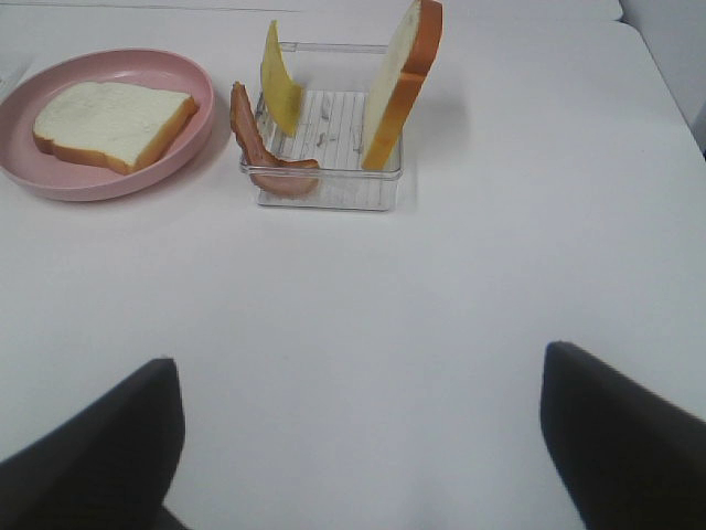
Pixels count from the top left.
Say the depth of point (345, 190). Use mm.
Roughly 465 mm from the viewpoint.
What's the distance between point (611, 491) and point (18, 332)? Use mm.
Around 421 mm, point to point.
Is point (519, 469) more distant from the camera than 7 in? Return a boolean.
True
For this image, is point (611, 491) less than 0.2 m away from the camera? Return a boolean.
True
